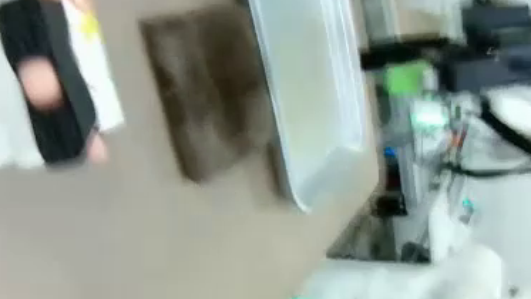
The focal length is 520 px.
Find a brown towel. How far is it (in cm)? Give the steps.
Position in the image: (204, 53)
Edges: (193, 12), (233, 162)
Size in the image = √((233 − 193)² + (162 − 12)²) = 155 px
Physical size ≈ 16.2 cm
Depth = focal length × physical size / size in the image = 520 × 16.2 / 155 = 54.3 cm
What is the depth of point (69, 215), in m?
0.39
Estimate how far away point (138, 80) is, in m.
0.45
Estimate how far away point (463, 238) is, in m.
2.45
